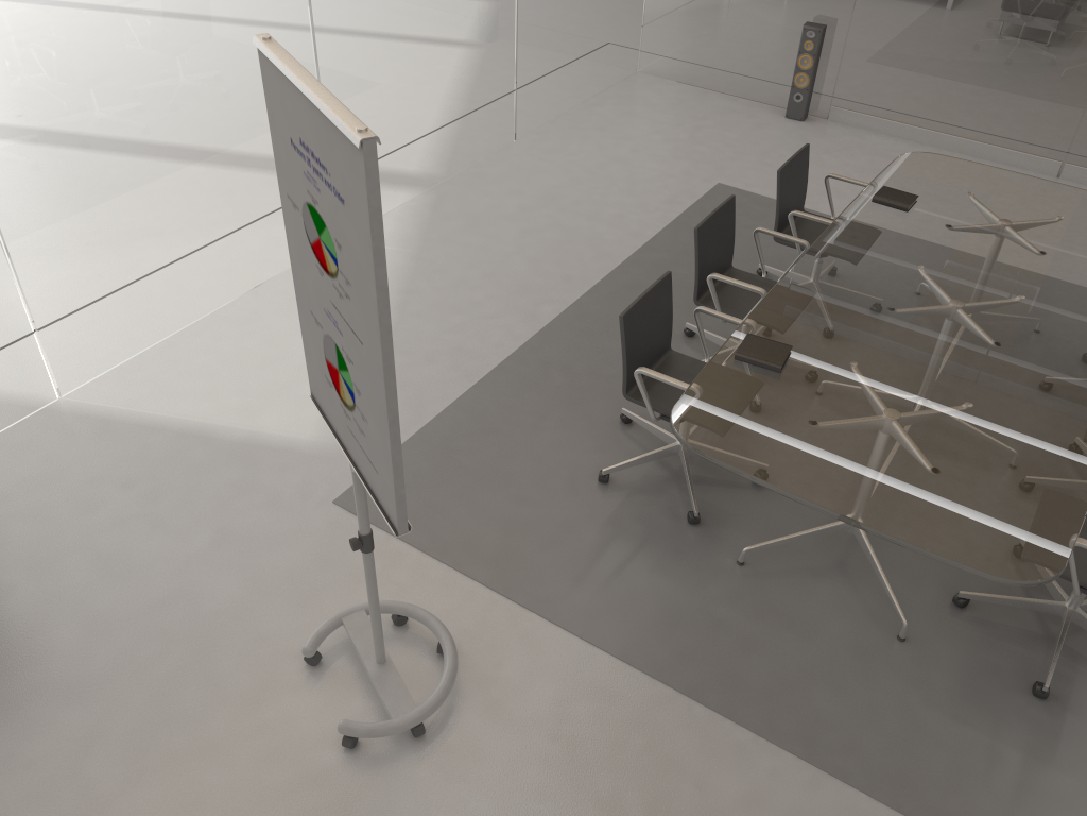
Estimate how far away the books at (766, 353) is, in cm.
360.3
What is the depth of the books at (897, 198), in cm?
468.0
